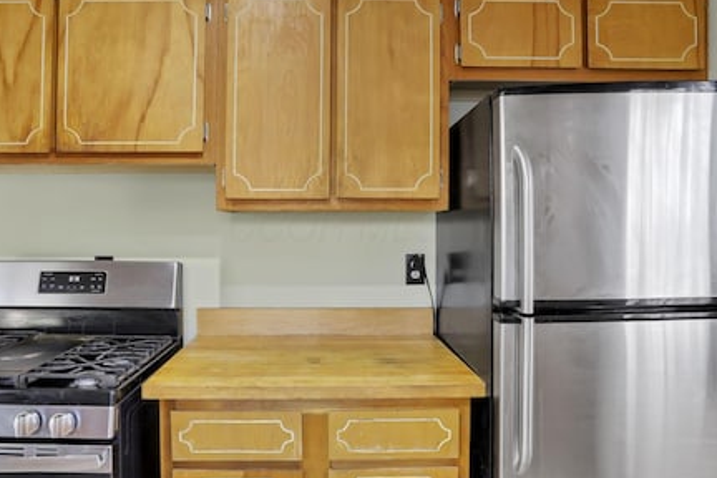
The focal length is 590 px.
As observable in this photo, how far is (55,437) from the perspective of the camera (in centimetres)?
144

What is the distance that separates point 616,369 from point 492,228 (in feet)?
1.45

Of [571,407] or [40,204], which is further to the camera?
[40,204]

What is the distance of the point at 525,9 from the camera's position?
1.86m

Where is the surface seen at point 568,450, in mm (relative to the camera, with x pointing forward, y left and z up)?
(1445, -501, -506)

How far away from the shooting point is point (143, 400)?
1673 mm

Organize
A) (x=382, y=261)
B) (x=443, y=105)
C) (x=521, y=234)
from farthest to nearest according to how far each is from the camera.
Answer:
1. (x=382, y=261)
2. (x=443, y=105)
3. (x=521, y=234)

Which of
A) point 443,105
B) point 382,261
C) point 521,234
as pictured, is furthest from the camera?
point 382,261

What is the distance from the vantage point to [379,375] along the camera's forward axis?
160 centimetres

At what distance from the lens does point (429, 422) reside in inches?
61.6

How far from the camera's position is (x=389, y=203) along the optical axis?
1.86 metres

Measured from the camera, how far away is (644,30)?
73.9 inches

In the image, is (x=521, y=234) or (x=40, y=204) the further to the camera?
(x=40, y=204)

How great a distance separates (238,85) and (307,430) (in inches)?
41.1

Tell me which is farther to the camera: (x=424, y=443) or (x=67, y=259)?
(x=67, y=259)

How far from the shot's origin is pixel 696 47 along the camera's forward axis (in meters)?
1.89

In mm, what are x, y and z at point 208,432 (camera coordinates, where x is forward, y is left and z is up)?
(1523, 391, -501)

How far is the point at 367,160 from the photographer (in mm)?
1835

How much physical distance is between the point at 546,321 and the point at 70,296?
5.32 feet

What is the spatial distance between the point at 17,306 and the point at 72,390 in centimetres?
80

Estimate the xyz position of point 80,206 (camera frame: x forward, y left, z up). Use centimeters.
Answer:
(216, 104, 12)

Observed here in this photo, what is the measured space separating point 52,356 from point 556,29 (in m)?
1.87

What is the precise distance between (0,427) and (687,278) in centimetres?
172
